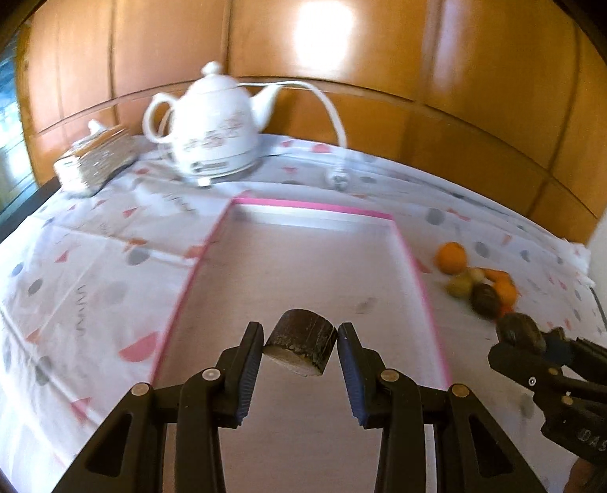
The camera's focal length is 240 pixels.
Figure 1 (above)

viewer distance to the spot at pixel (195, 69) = 14.9 inches.
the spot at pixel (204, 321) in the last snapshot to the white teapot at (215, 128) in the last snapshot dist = 10.3 inches.
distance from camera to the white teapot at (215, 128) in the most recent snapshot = 11.6 inches.
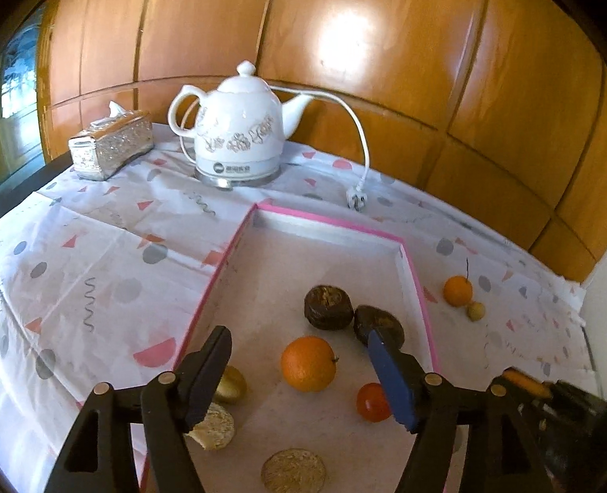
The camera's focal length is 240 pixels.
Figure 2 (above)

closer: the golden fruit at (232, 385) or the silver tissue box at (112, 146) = The golden fruit.
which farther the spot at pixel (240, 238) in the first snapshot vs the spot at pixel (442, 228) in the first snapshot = The spot at pixel (442, 228) in the first snapshot.
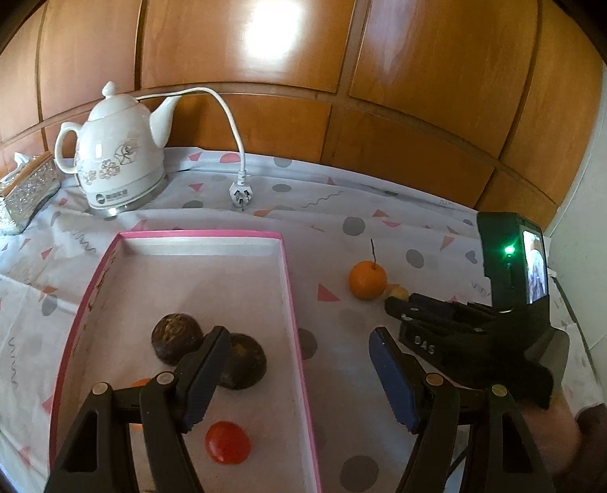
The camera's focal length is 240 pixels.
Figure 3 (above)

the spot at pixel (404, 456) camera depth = 4.8 inches.
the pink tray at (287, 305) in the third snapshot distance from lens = 7.6 inches.
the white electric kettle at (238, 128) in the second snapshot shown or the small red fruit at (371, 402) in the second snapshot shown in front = The small red fruit.
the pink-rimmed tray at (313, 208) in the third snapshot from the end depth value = 10.4 inches.
